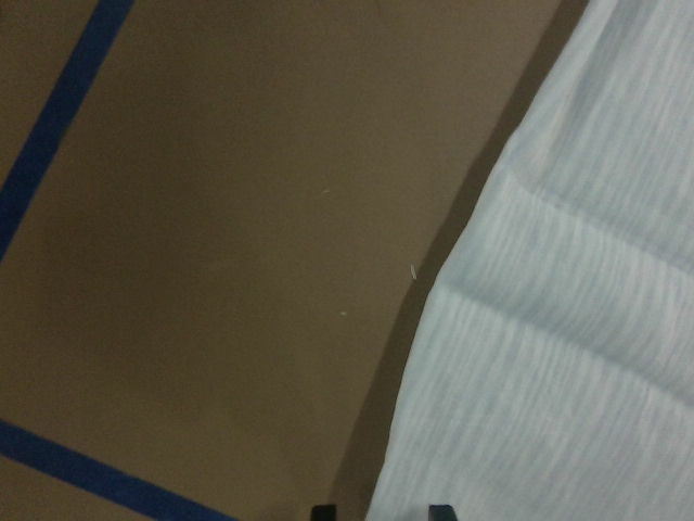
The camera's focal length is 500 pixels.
[request] Depth reading at pixel x=475, y=186? No need to be exact.
[reply] 17 cm.
[request] From the camera, how far is pixel x=556, y=132? No need to be exact.
[reply] I'd say 17 cm.
[request] From where this photo was taken, how far away is pixel x=644, y=403? No need to be exact.
[reply] Depth: 17 cm.
[request] What's the depth of pixel x=517, y=229 in this frame? No need to be exact.
[reply] About 17 cm from the camera.
[request] Tell me the distance from the camera to pixel x=574, y=188. No need to be exact.
[reply] That's 17 cm.
[request] the depth at pixel x=157, y=496? No need to be exact.
[reply] About 16 cm.
[request] Work out how far pixel x=230, y=123 is from the camera's viewpoint. No need to be exact.
[reply] The depth is 16 cm.
